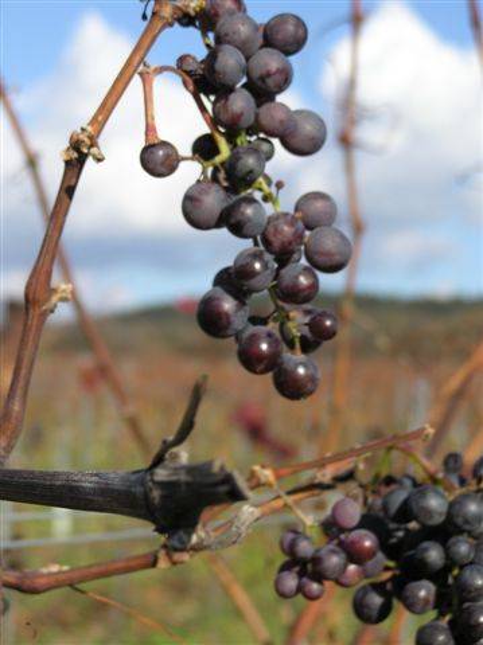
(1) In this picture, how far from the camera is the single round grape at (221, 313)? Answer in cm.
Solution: 41.4 centimeters.
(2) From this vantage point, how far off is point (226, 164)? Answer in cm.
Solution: 40.6 centimeters.
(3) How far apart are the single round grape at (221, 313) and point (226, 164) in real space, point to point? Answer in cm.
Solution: 4.0 centimeters.
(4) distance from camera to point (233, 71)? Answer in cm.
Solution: 39.8 centimeters.
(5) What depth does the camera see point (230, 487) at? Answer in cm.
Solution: 32.0 centimeters.
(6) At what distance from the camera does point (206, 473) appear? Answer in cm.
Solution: 32.4 centimeters.
